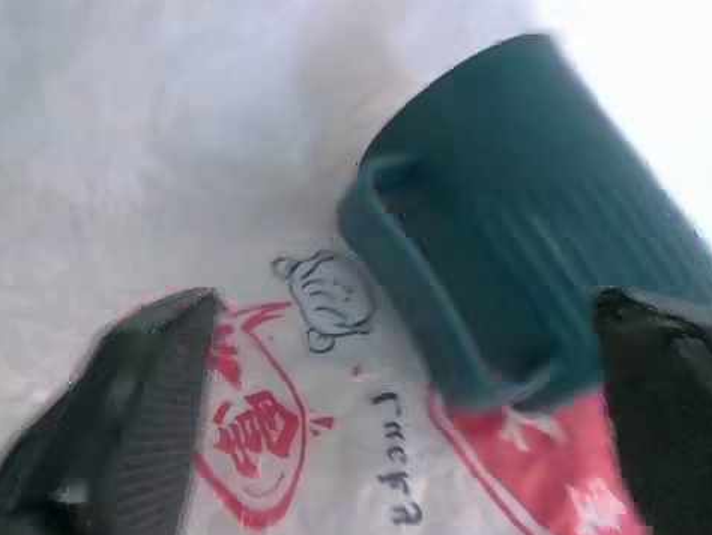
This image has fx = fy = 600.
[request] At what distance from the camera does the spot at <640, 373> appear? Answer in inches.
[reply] 3.3 inches from the camera.
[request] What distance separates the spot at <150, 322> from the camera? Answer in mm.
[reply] The camera is 80 millimeters from the spot at <150, 322>.
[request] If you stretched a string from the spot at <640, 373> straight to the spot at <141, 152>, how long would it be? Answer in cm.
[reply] The distance is about 13.5 centimeters.
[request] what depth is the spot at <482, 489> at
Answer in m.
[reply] Approximately 0.163 meters.
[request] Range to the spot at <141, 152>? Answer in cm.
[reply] It's roughly 16.2 centimeters from the lens.
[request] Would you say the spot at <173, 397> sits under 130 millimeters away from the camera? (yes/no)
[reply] Yes.
